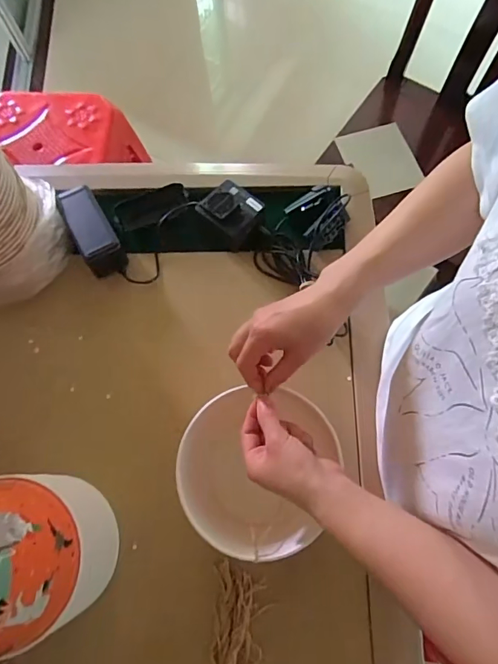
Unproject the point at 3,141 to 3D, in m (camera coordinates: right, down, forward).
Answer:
(-0.515, -0.400, 0.961)

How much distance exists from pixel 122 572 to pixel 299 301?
0.385 m

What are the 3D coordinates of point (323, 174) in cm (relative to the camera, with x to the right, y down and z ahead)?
(11.5, -24.7, 70.7)

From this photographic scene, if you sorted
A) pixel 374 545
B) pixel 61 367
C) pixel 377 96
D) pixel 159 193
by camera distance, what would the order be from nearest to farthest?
pixel 374 545
pixel 61 367
pixel 159 193
pixel 377 96

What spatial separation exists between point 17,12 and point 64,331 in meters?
1.919

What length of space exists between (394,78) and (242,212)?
2.686ft

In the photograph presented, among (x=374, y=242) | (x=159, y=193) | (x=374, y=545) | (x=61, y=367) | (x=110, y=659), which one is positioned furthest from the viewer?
(x=159, y=193)

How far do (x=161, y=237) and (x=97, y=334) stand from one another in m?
0.169

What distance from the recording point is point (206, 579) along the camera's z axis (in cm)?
54.0

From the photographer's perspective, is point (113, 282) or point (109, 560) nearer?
point (109, 560)

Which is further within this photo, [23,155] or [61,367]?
[23,155]

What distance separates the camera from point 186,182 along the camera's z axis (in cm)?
70.4

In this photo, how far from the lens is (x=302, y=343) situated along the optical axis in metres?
0.424

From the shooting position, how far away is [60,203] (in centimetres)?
66.7

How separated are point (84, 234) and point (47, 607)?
0.449 meters

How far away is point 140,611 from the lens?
1.735 ft

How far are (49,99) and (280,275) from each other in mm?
707

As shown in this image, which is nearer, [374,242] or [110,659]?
[374,242]

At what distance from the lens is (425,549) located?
35.3 centimetres

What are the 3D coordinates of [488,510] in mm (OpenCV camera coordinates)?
(155, 115, 292)

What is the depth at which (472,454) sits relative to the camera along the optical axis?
1.032 ft

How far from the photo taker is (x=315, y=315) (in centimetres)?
41.6

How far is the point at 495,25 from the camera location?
98.2cm
